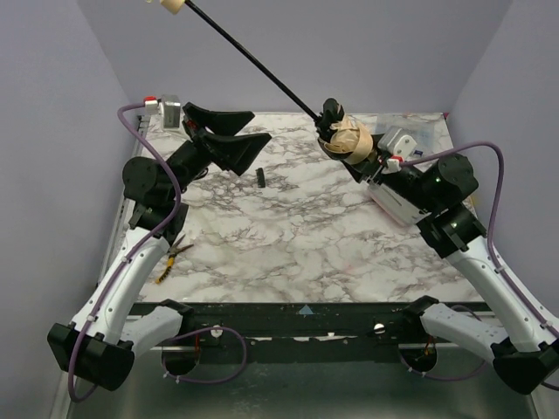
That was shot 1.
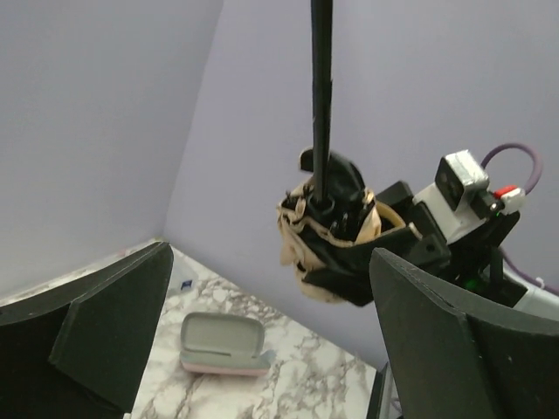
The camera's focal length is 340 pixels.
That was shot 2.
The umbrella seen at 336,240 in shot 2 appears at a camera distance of 26.1 centimeters.
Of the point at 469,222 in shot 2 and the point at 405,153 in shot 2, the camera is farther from the point at 405,153 in shot 2.
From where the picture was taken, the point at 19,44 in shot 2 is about 49.3 centimeters away.
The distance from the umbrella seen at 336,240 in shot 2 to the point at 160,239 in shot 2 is 89.9 centimeters.
